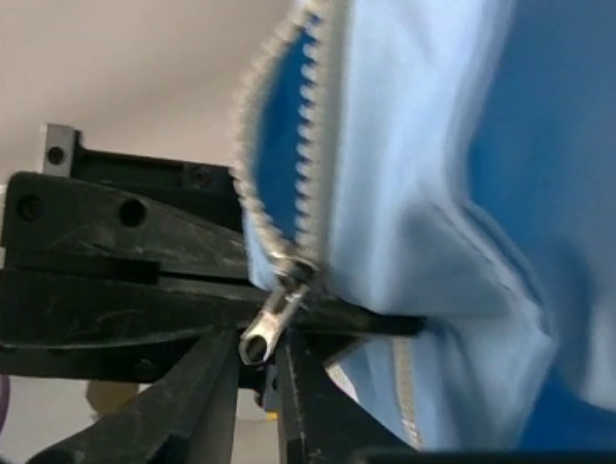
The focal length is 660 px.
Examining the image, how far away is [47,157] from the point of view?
0.214 metres

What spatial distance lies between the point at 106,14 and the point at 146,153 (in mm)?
148

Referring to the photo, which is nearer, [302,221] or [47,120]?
[302,221]

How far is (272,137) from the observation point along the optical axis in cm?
14.3

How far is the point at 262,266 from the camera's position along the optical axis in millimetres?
156

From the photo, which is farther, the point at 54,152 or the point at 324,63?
the point at 54,152

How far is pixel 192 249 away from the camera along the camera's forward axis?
17.7 centimetres

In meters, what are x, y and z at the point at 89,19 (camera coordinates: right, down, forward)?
(-0.211, -0.205, 0.631)

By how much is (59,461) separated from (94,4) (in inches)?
24.77

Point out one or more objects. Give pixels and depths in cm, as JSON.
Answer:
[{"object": "teeth", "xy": [311, 110], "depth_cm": 13.4}]

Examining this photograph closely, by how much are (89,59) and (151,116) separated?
0.083m

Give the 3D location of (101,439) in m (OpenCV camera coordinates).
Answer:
(-0.026, 0.026, 0.080)

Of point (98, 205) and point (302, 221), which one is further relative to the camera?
point (98, 205)

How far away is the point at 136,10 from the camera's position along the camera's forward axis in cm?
63.2

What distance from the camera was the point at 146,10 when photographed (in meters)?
0.633

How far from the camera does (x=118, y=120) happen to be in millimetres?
685

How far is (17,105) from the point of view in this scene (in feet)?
2.212

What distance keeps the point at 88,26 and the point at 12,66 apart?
0.298 ft
